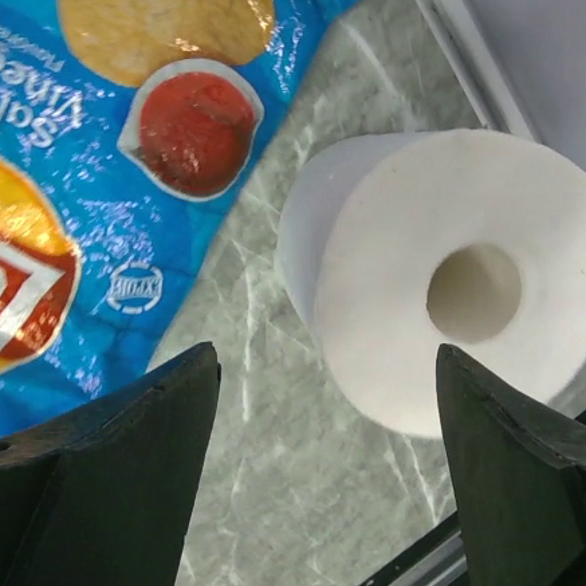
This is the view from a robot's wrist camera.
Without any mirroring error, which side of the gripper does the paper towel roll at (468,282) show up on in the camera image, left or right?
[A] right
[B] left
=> A
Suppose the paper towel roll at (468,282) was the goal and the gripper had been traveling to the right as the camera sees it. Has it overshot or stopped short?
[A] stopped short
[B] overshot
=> A
